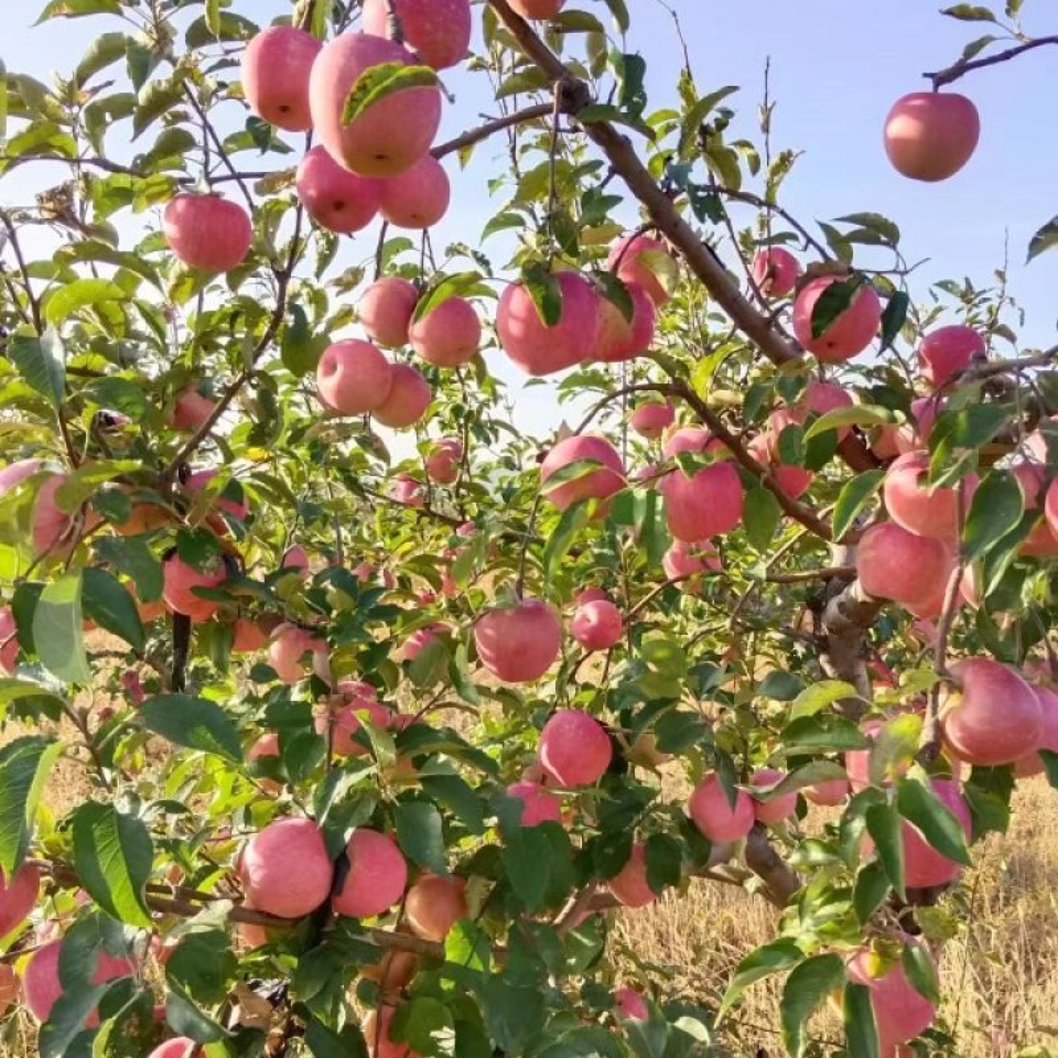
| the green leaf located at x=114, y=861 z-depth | 0.838 metres |
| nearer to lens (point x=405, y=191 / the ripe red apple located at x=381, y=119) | the ripe red apple located at x=381, y=119 |
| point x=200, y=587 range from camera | 1.237 metres |
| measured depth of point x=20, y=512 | 1.006 metres |
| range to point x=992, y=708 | 0.946 metres |
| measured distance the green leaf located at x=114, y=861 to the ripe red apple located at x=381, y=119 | 0.474 metres |
